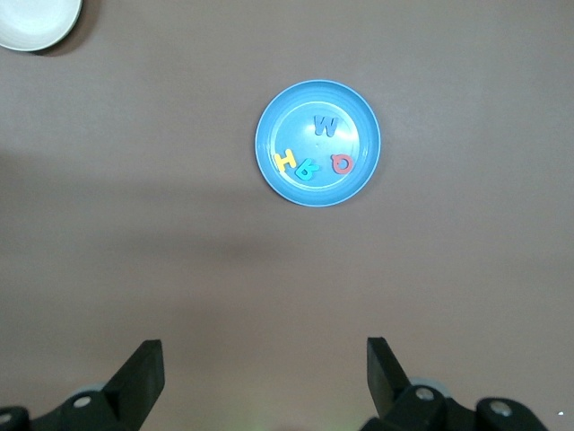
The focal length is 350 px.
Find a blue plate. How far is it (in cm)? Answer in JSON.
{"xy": [317, 136], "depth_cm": 56.5}
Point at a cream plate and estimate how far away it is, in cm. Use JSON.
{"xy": [32, 24], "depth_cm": 55.3}
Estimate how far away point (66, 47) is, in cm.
56.2
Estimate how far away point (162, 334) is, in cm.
65.1
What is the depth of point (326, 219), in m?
0.595
